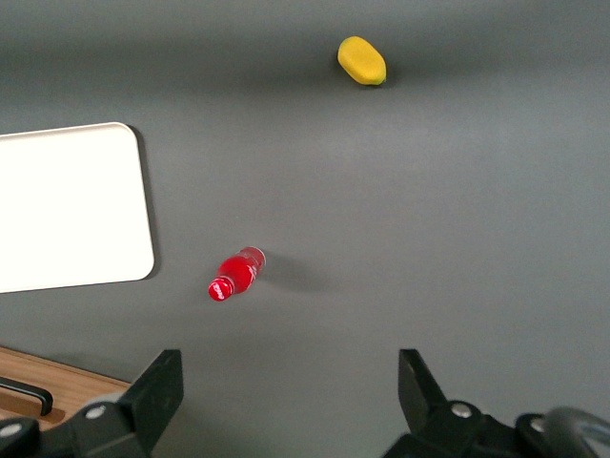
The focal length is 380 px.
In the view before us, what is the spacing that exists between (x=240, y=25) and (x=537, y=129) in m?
0.474

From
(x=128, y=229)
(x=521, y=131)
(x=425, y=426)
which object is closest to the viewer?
(x=425, y=426)

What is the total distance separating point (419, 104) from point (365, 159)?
115 mm

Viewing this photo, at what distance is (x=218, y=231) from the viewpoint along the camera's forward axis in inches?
24.31

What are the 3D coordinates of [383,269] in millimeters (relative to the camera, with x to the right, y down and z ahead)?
(118, 70, 613)

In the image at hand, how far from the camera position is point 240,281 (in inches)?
19.27

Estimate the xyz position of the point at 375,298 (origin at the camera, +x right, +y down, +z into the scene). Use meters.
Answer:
(0.105, 0.118, 0.620)

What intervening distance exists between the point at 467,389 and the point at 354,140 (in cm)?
46.2

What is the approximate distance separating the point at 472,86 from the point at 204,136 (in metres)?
0.418

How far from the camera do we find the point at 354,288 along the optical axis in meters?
0.619

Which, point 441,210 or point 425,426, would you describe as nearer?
point 425,426

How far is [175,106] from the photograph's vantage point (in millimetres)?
596

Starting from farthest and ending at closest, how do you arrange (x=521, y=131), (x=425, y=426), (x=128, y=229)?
(x=128, y=229) → (x=521, y=131) → (x=425, y=426)

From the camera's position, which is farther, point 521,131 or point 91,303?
point 91,303

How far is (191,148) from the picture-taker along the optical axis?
60.3 cm

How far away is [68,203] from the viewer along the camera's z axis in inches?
24.50

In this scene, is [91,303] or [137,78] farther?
[91,303]

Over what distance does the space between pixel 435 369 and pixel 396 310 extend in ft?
0.471

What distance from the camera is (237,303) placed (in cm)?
63.1

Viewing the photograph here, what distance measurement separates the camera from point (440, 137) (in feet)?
1.910

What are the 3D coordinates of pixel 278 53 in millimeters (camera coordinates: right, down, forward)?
(-49, -262, 577)

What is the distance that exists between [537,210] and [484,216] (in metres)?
0.079

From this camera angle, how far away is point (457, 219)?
596 mm
